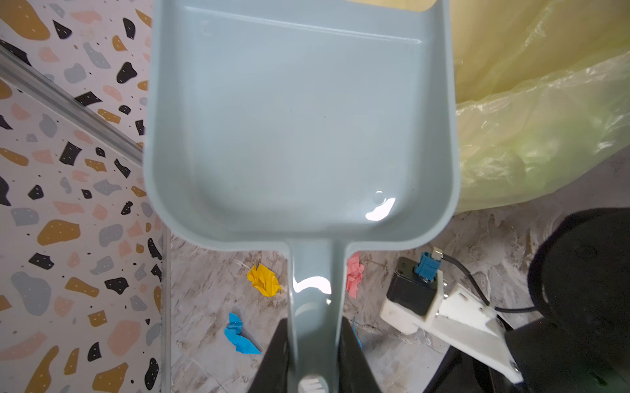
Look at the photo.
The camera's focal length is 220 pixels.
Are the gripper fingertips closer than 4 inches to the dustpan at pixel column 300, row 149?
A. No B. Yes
B. Yes
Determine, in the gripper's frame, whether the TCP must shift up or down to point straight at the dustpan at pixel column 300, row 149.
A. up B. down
A. up
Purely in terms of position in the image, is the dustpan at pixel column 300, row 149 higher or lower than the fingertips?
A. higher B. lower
A. higher
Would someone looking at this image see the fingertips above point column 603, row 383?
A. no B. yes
B. yes
